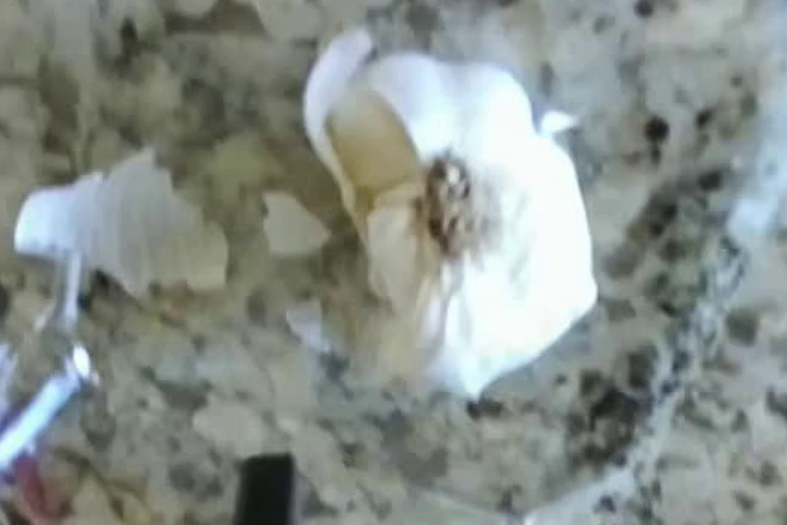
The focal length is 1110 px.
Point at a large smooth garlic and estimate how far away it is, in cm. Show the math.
Location: (447, 162)
Edges: (416, 54), (514, 369)
Apparent size = sqrt((514 - 416)^2 + (369 - 54)^2) = 330 px
Real size ≈ 5.5 cm
Distance from the camera = focal length * real size / apparent size = 1110 * 5.5 / 330 = 18.5 cm
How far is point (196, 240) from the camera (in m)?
0.22
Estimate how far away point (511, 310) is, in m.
0.18
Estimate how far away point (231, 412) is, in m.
0.24
